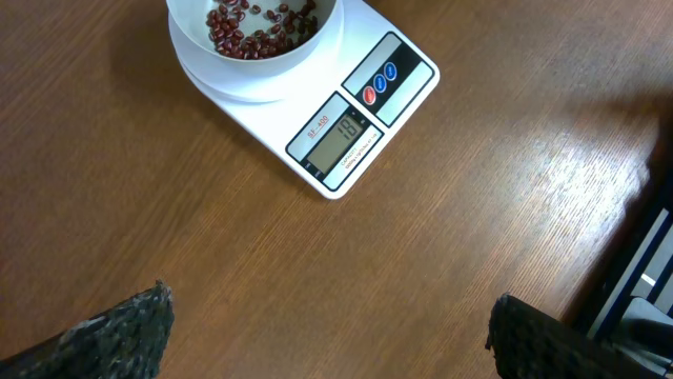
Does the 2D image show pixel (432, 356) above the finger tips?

no

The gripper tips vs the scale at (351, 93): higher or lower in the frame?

lower

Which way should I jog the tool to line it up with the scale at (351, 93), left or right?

right

